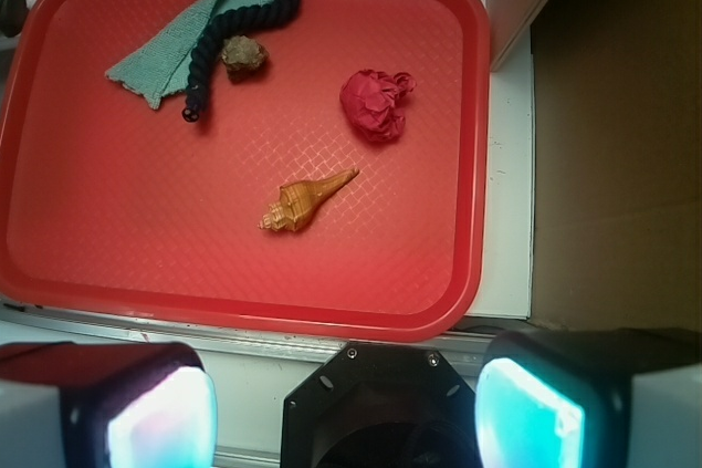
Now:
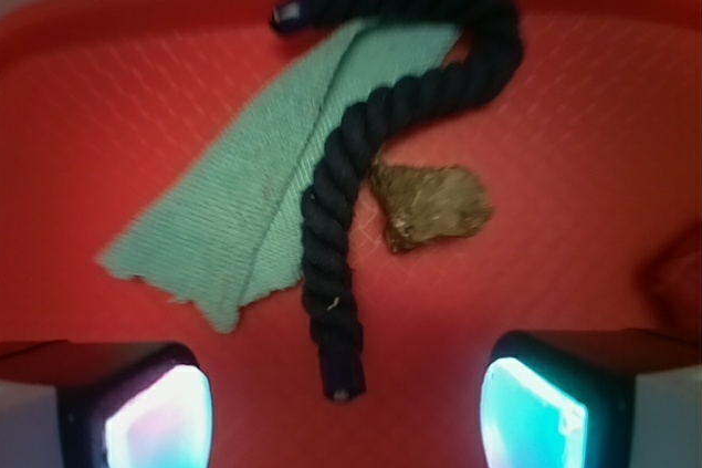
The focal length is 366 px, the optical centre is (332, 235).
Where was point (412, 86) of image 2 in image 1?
[243, 10]
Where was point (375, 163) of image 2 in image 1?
[224, 41]
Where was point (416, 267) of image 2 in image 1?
[241, 89]
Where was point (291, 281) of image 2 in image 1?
[184, 87]
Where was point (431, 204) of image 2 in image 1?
[235, 48]
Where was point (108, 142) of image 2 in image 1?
[118, 28]
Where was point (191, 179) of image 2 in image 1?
[150, 43]
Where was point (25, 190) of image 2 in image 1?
[75, 47]
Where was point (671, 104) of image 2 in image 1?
[376, 30]
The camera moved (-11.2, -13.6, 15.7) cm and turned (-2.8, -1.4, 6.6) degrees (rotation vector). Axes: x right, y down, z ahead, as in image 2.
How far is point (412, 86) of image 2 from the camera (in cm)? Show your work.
Match in image 1: (243, 10)
Lens distortion: too large to triangulate
Depth by eye ~ 11.8 cm
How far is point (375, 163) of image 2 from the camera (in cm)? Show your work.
Match in image 1: (224, 41)
Lens distortion: small
With the camera's turn undone = (224, 41) rotated by (2.8, 1.4, -6.6) degrees = (208, 33)
Shift in x = 208 - 375 = -167 px
Pixels from centre = 208 - 332 = -124 px
Depth = (focal length * move right - pixels from centre * move ahead) / shift = (366 * (-11.2) - (-124) * 15.7) / (-167) = (-4099.2 - (-1946.8)) / (-167) = -2152.4 / (-167) = 12.9 cm
